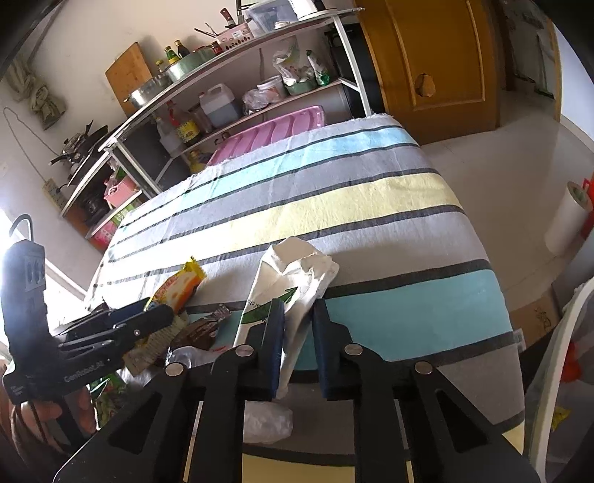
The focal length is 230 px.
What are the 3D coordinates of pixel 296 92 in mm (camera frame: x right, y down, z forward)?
(4, -742, 893)

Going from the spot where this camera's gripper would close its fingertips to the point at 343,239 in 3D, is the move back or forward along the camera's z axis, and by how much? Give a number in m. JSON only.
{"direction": "forward", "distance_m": 0.035}

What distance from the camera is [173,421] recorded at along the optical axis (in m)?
0.044

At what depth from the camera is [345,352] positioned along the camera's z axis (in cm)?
7.6

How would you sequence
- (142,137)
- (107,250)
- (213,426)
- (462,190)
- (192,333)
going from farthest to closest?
(142,137) → (462,190) → (107,250) → (192,333) → (213,426)

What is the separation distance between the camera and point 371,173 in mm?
196

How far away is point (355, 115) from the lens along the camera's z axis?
1.045m

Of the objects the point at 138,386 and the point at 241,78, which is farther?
the point at 241,78

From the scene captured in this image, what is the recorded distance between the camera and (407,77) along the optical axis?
2.284 feet

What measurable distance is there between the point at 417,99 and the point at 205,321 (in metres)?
1.158

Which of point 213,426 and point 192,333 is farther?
point 192,333

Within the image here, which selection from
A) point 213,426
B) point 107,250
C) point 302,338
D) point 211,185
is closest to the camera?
point 213,426

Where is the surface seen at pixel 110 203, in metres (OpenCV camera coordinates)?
(-0.979, -0.247, 0.898)

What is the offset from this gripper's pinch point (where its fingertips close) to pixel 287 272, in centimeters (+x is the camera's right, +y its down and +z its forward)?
(-0.6, -2.3, 0.7)

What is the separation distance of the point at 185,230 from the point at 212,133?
0.987 meters

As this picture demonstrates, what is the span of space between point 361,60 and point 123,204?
4.281 ft

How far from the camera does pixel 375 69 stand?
0.698m

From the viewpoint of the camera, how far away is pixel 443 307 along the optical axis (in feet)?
0.354

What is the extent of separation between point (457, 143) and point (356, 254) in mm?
1228

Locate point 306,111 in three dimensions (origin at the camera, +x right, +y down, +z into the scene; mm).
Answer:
(48, -618, 886)

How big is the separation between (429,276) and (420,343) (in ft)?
0.137

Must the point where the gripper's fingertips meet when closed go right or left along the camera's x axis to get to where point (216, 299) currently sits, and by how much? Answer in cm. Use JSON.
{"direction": "left", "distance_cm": 6.6}

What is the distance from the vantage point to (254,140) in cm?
86.2

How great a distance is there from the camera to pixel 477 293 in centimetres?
10.2

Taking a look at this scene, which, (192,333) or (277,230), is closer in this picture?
(192,333)

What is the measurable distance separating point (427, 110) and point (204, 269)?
116.0 centimetres

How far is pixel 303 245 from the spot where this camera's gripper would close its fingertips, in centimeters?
4.3
